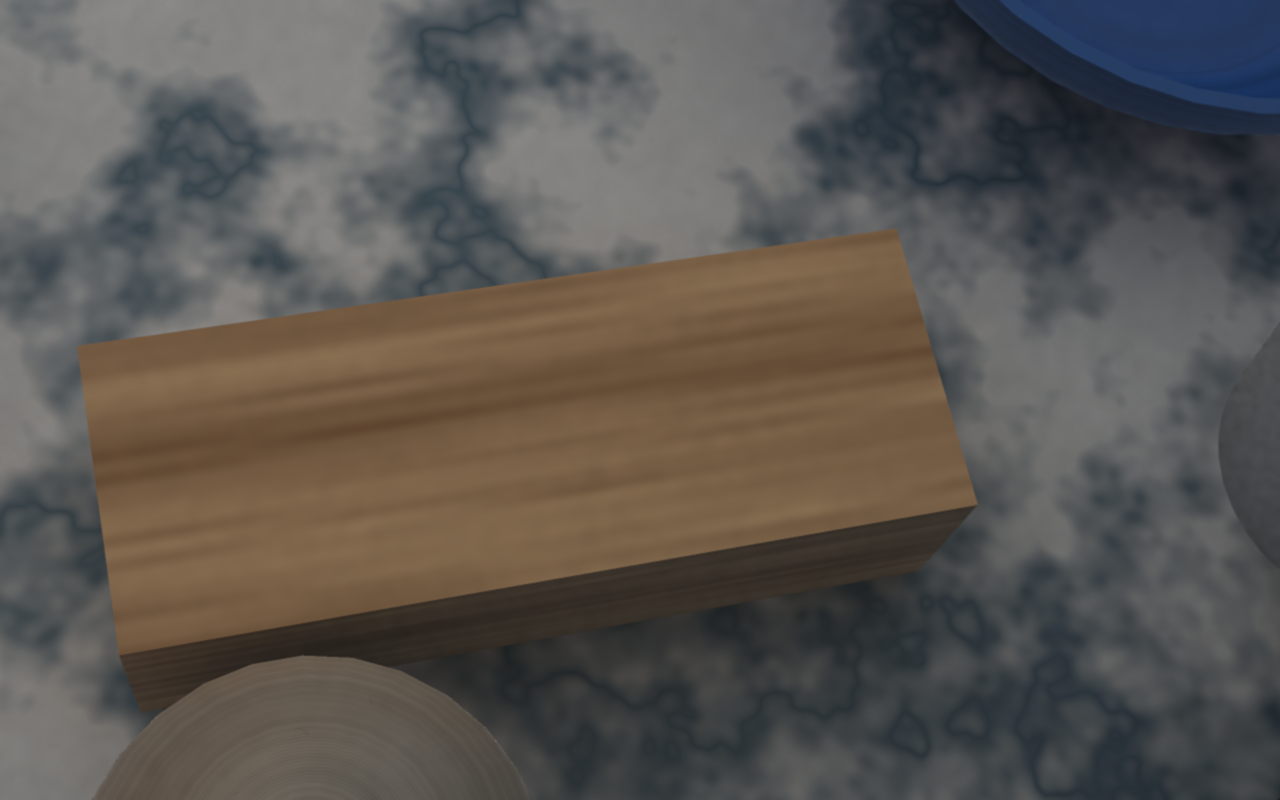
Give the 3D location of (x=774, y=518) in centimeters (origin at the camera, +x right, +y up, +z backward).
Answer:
(2.1, -1.8, -31.3)

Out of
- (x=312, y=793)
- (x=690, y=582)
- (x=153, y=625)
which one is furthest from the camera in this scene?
(x=690, y=582)

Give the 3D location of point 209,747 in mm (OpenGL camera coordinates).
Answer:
(-56, -45, -263)

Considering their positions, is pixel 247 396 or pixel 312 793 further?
pixel 247 396

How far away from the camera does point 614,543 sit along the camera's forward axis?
30.8 cm

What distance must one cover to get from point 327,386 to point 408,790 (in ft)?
0.24

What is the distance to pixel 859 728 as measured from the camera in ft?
1.11

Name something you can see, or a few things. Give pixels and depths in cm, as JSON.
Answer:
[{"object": "block", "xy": [518, 460], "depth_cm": 31.1}]

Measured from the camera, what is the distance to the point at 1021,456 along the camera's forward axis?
1.187 ft

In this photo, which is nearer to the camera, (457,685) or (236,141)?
(457,685)

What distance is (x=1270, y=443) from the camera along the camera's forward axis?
342 mm

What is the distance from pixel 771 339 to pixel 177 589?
0.10 meters

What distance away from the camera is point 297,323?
314mm

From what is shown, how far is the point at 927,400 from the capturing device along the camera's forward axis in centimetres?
32.4

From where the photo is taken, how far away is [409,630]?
313 millimetres

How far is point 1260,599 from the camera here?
1.174 feet

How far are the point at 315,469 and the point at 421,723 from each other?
51 millimetres

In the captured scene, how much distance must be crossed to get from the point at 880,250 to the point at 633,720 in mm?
88
